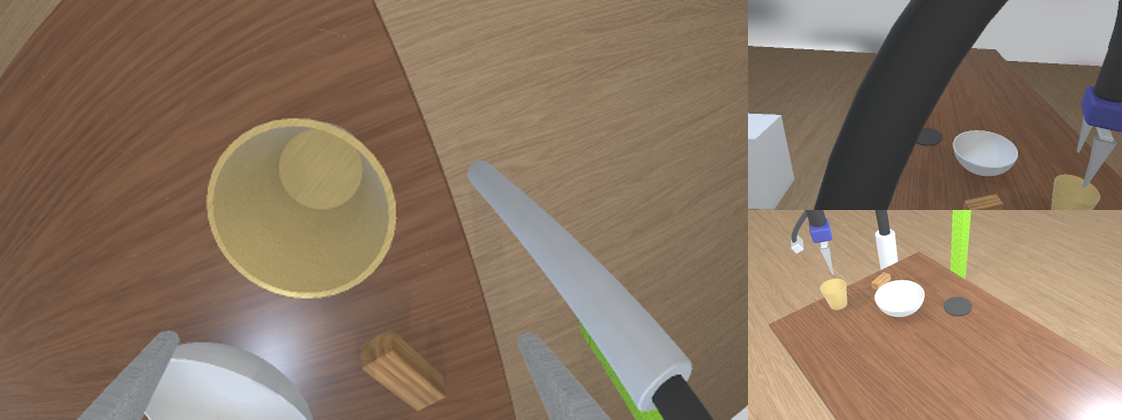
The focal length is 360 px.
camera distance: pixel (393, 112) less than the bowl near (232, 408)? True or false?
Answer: True
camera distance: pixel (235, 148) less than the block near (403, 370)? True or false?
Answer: True
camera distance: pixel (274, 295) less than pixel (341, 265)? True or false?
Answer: False
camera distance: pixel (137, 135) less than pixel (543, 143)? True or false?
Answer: True
